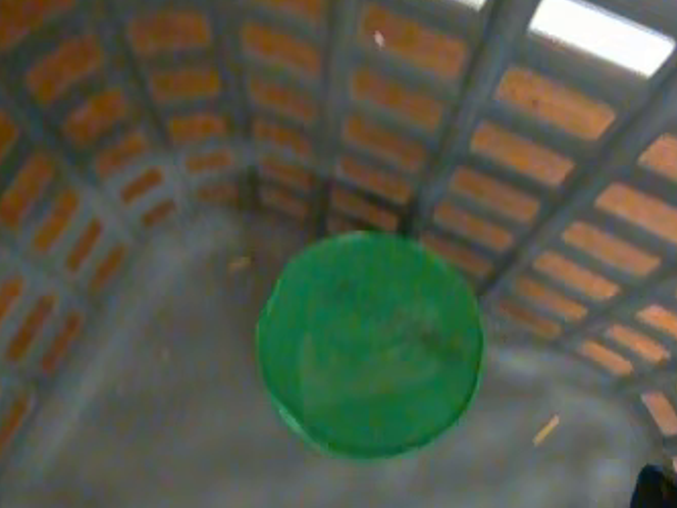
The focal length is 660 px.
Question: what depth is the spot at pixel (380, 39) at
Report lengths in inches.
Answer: 6.2 in

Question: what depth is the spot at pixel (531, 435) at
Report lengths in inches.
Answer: 10.3 in

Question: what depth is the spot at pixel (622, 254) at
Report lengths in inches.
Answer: 7.1 in

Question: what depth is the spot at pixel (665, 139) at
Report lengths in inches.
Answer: 5.4 in

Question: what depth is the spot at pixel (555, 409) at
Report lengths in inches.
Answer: 10.4 in

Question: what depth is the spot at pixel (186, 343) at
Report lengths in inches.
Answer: 10.6 in

